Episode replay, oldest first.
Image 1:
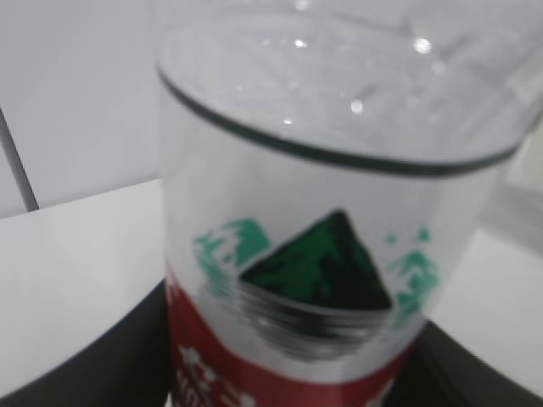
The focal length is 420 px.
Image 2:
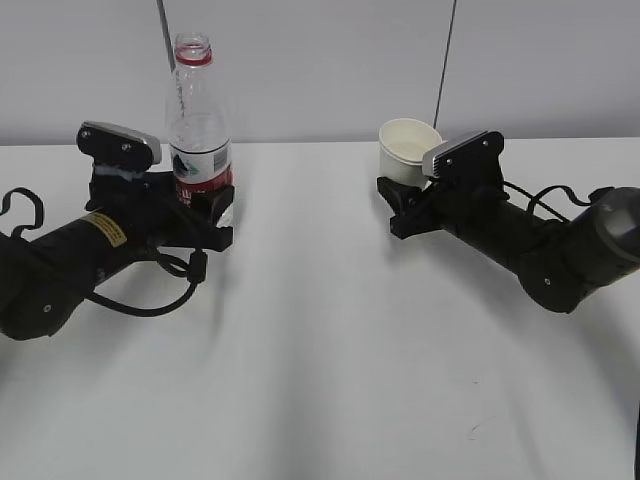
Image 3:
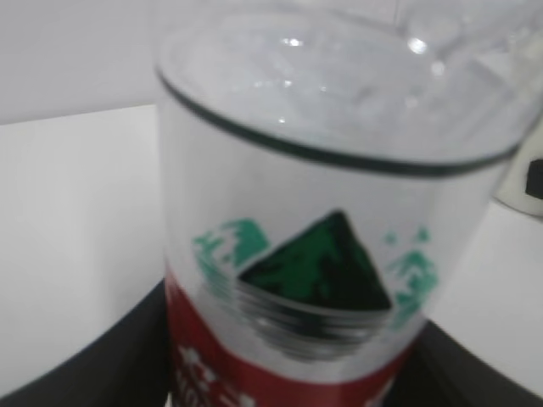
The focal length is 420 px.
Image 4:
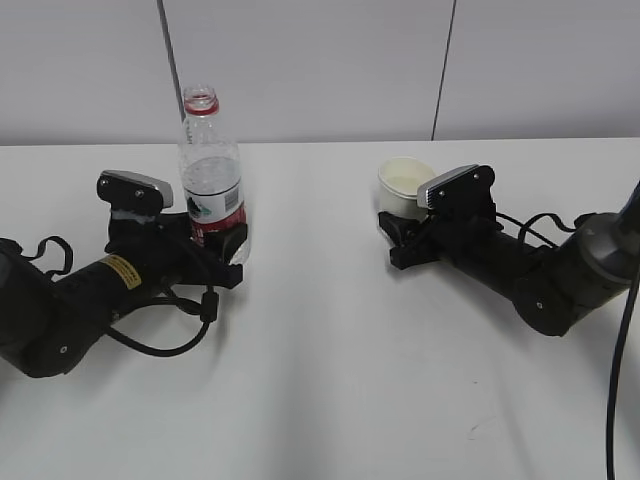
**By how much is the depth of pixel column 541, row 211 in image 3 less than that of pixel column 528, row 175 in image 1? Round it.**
10 cm

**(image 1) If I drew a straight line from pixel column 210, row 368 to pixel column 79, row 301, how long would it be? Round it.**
19 cm

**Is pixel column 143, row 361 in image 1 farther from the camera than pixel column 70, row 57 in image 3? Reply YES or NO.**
NO

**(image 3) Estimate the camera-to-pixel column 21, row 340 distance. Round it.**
15 cm

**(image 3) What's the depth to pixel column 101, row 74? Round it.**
30 cm

